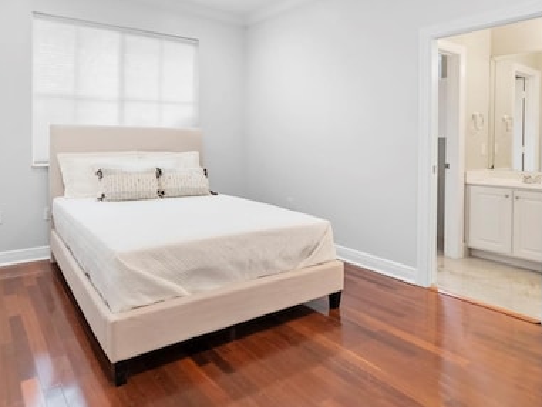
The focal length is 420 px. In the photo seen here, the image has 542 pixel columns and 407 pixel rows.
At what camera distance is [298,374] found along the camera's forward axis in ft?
6.92

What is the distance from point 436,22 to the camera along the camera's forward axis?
3192 millimetres

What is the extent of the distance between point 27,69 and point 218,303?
9.80ft

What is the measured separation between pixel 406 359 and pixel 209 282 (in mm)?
1129

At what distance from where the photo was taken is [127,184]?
11.7 ft

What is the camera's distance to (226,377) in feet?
6.82

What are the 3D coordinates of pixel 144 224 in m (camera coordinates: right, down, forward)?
(-0.78, 0.13, 2.56)

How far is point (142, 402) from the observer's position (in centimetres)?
186

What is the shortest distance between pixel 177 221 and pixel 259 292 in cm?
69

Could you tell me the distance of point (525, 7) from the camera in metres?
2.68

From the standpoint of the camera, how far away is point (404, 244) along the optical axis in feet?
11.6

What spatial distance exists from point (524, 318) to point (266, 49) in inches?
145

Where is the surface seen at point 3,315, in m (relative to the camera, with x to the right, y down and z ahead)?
(-1.77, 0.73, 2.72)

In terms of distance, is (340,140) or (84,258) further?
(340,140)

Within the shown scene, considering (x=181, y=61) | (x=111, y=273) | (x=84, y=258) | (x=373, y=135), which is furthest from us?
(x=181, y=61)

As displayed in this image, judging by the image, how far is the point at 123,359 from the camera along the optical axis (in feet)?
6.42

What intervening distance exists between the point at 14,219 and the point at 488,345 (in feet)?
12.7

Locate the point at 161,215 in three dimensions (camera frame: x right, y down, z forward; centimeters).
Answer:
(-76, 8, 286)

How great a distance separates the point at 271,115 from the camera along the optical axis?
4.88 metres

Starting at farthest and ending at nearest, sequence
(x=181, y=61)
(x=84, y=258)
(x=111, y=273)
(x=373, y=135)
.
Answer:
1. (x=181, y=61)
2. (x=373, y=135)
3. (x=84, y=258)
4. (x=111, y=273)

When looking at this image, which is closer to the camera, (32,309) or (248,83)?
(32,309)

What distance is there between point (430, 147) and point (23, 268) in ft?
11.9

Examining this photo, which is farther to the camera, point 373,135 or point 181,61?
point 181,61
